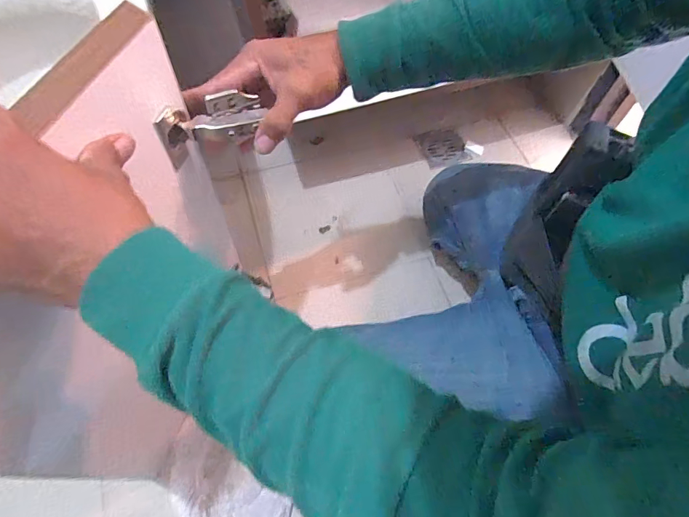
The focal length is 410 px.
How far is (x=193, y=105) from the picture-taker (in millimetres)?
393

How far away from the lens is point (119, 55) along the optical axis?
29.4 cm

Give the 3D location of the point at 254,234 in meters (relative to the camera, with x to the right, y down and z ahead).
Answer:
(-0.194, -0.051, 0.891)

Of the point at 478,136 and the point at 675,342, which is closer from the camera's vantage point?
the point at 675,342

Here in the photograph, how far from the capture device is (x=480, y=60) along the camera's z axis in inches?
15.44

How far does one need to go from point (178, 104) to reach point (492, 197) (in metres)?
0.424

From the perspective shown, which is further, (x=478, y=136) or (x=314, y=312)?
(x=478, y=136)

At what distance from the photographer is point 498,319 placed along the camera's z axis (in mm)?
433

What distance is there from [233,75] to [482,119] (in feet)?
2.318

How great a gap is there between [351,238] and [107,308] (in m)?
0.620

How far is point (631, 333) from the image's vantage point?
278 mm

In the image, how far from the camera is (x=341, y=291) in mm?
752

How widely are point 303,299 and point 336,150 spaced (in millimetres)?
360

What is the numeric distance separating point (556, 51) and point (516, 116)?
0.595 meters

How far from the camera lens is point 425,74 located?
40.4 cm

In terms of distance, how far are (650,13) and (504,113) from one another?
24.21 inches

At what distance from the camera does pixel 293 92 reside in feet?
1.244

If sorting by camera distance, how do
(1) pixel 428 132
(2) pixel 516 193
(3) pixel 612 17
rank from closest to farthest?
1. (3) pixel 612 17
2. (2) pixel 516 193
3. (1) pixel 428 132

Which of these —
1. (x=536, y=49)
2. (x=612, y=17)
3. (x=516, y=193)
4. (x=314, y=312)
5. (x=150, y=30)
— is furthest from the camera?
(x=314, y=312)

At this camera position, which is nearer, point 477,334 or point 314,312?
point 477,334

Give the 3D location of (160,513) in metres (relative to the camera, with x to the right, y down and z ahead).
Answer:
(-0.251, 0.348, 0.559)

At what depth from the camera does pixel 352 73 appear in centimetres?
40.1

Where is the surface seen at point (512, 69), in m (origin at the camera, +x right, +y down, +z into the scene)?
(0.161, -0.181, 0.395)
